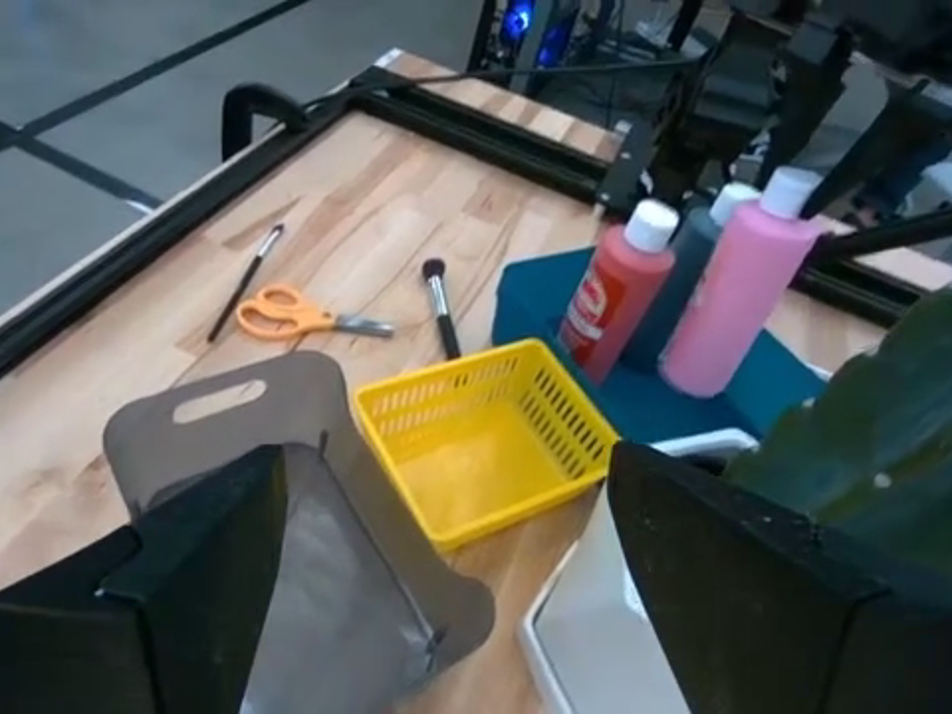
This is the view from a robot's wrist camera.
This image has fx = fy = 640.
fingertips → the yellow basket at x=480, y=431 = 15 inches
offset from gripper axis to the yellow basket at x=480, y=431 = right 2 inches / down 6 inches
